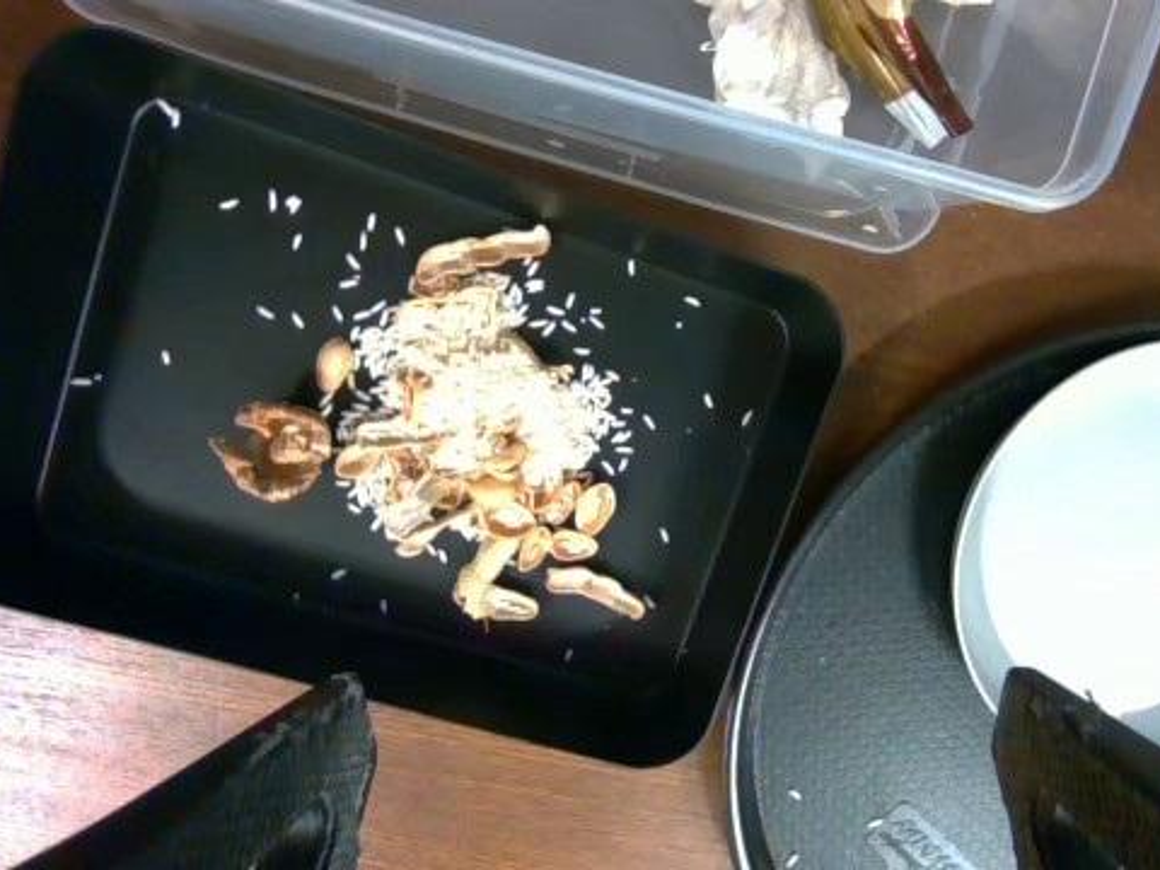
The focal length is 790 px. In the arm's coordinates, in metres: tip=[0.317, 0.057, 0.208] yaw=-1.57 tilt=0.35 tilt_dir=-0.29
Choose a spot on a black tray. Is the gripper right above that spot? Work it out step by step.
Black tray: at (90, 523)
Going straight down, the gripper lands at: (630, 456)
Offset right in the image ≈ -0.201 m
Offset up in the image ≈ -0.024 m
Image right, in the arm's axes = (cos(yaw), sin(yaw)) = (cos(-1.57), sin(-1.57)) = (0.001, -1.000)
Image up, in the arm's axes = (-sin(yaw), cos(yaw)) = (1.000, 0.001)
Move = offset right · image right + offset up · image up = -0.201 · (0.001, -1.000) + (-0.024) · (1.000, 0.001) = (-0.024, 0.201) m
Goal = tip + move = (0.317, 0.057) + (-0.024, 0.201) = (0.293, 0.258) m
Length of the move = √((-0.024)² + 0.201²) = 0.202 m
Lined up (within 0.02 m)? 0.202 ≥ 0.02, so no
